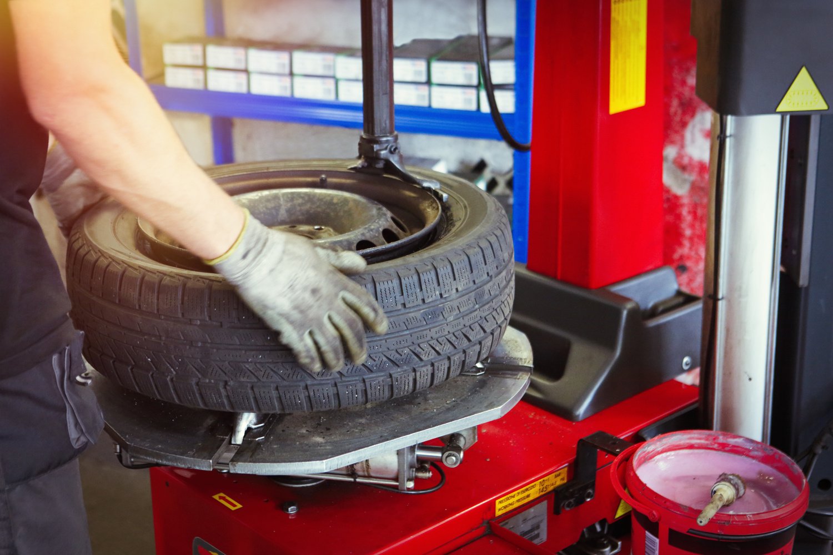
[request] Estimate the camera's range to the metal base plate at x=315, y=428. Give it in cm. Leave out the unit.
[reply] 194
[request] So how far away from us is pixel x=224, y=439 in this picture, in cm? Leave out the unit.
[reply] 191
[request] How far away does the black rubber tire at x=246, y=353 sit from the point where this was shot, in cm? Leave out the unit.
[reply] 181
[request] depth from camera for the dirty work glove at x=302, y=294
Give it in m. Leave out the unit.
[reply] 1.75
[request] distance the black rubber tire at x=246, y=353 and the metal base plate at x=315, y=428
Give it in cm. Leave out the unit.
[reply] 19
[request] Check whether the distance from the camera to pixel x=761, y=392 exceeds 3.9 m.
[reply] No.
